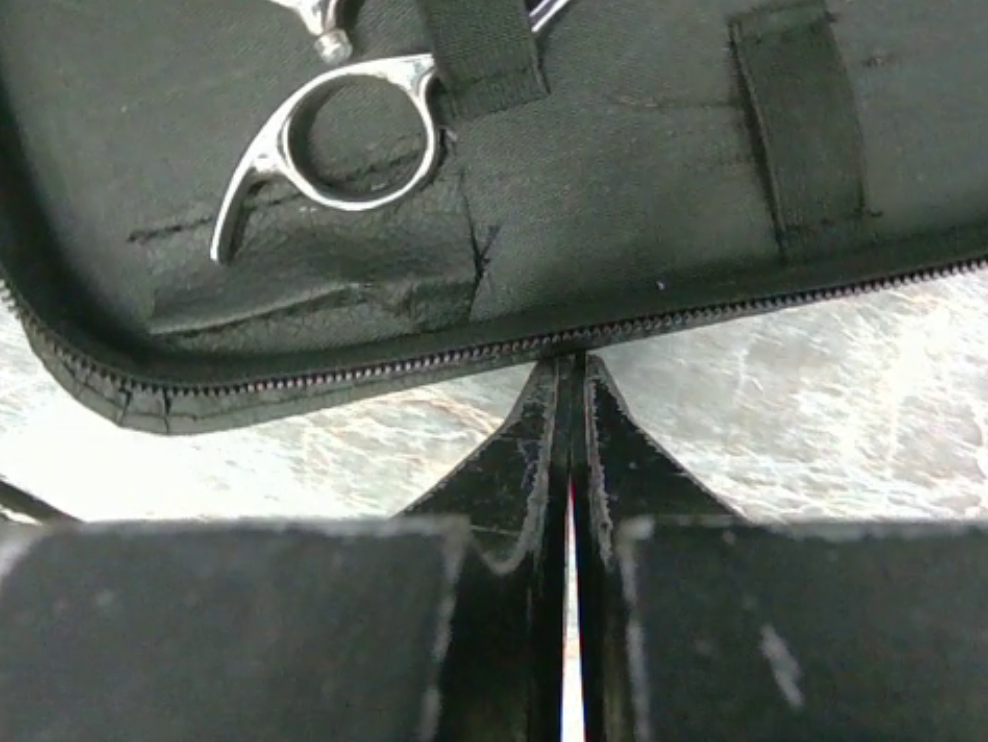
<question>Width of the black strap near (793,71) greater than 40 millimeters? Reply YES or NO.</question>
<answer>NO.</answer>
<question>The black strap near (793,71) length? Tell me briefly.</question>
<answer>About 41 millimeters, I think.</answer>
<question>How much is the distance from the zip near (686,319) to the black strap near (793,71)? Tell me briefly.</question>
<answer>It's about 47 millimeters.</answer>
